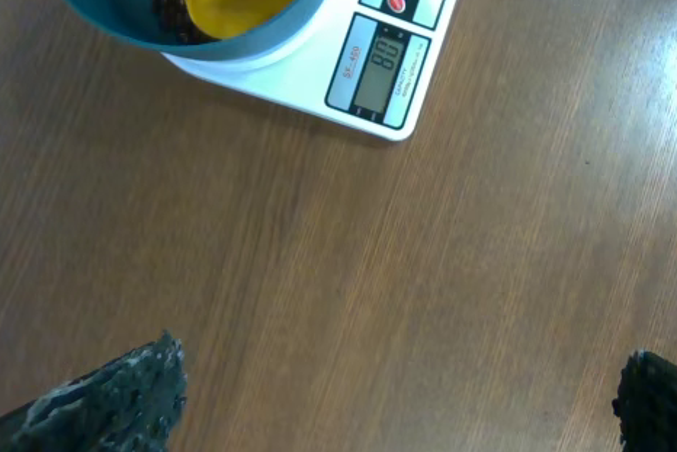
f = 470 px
### For a straight-on approach to the scale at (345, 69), what lateral and vertical repositioning does the gripper need first in millimeters? Count right and up as positive.
(-44, 15)

